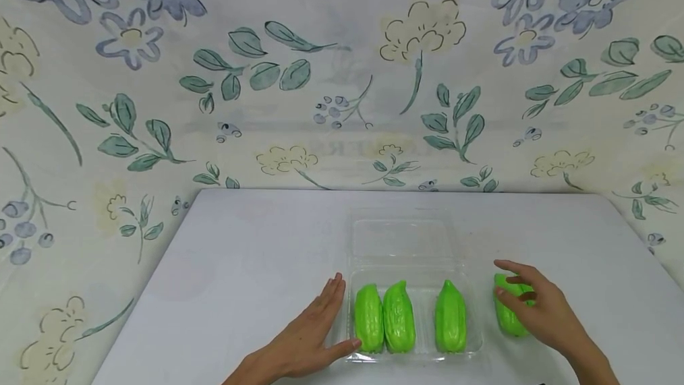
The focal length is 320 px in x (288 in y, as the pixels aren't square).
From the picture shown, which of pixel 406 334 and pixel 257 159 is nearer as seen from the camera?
pixel 406 334

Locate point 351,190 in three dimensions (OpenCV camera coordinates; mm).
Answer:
(26, -6, 777)

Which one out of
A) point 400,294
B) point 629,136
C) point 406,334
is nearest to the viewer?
point 406,334

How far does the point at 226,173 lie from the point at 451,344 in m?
0.599

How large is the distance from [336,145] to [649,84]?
56.6cm

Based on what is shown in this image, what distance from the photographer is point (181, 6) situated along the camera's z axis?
49.4 cm

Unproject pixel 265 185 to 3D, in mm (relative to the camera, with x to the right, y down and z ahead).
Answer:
(-178, -17, 778)

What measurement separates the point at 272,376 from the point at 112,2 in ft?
1.851

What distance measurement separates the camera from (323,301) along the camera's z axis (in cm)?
50.0

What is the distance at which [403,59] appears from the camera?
1.720 ft

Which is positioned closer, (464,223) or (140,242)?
(140,242)

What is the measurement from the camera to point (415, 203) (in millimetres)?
748

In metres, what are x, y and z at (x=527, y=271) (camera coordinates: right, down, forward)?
(0.256, 0.120, 0.417)

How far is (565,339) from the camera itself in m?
0.351

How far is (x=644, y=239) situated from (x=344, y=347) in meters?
0.660

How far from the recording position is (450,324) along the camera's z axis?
473mm

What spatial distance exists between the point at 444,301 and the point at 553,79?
46.7 cm

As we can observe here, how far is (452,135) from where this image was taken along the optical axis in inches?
25.25

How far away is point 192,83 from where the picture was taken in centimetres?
58.9

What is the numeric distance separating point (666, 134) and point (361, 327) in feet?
2.233

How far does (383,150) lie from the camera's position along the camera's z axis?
67.2 cm

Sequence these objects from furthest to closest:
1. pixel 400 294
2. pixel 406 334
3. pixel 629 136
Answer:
1. pixel 629 136
2. pixel 400 294
3. pixel 406 334

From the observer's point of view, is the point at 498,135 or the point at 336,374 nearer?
the point at 336,374
